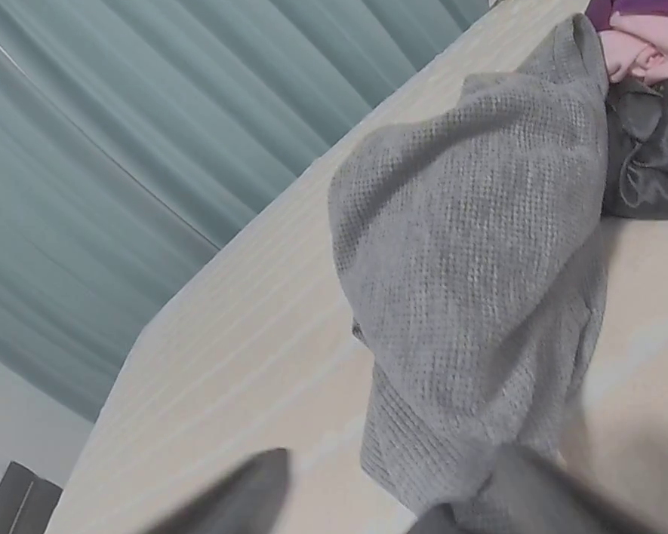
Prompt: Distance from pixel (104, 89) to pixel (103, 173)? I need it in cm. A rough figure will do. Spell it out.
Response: Thirty-two centimetres

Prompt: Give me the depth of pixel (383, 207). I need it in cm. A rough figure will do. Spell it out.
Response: Nineteen centimetres

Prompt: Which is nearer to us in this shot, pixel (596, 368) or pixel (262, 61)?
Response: Pixel (596, 368)

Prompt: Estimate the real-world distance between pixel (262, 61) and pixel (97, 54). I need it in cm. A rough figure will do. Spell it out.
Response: Fifty-nine centimetres

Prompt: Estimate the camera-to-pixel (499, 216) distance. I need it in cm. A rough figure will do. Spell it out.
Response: Sixteen centimetres

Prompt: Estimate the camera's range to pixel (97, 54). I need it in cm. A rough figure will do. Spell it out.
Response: One hundred fourteen centimetres

